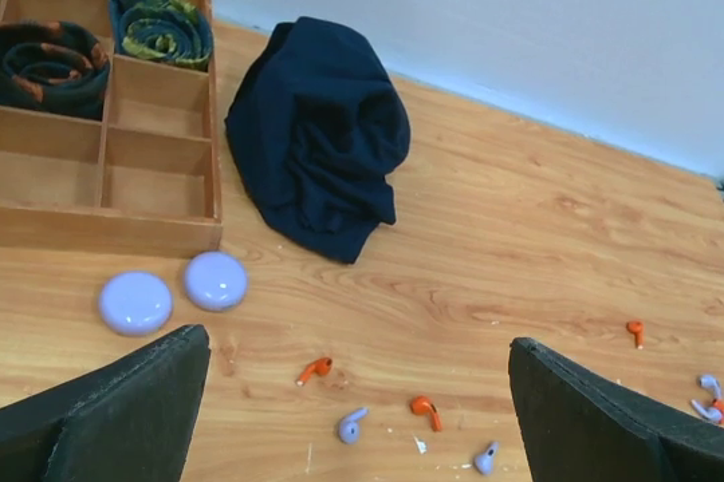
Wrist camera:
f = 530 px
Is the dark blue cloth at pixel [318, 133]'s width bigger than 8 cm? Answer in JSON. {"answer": true}
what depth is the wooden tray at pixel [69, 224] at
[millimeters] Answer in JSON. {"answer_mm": 367}
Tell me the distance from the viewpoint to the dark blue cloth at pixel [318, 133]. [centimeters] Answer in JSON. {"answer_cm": 45.9}
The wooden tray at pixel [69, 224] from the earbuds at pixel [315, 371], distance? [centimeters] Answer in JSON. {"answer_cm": 21.0}
